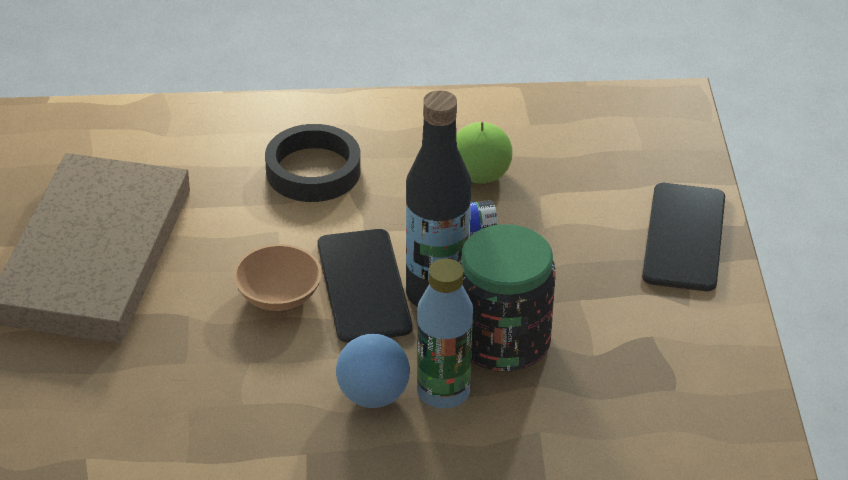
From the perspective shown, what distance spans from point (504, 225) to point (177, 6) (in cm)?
178.0

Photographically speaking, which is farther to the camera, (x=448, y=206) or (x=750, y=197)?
(x=750, y=197)

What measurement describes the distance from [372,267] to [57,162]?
1.214 feet

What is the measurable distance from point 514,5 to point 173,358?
5.806ft

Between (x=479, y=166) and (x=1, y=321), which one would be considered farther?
(x=479, y=166)

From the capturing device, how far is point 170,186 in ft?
6.505

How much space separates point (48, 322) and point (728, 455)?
640 millimetres

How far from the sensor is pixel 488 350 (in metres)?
1.813

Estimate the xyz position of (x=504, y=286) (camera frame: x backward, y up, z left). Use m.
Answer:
(-1.761, -0.041, -0.072)

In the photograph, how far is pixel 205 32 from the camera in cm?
342.0

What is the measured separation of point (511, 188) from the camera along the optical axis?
203.1 cm

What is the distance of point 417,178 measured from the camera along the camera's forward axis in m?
1.803

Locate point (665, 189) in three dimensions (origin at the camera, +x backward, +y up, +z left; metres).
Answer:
(-2.019, 0.051, -0.246)

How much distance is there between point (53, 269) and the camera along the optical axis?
1.890 meters

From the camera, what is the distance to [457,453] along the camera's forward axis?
1758 millimetres

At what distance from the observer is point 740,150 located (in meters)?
3.191

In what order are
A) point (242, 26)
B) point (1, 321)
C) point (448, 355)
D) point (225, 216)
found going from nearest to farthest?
1. point (448, 355)
2. point (1, 321)
3. point (225, 216)
4. point (242, 26)
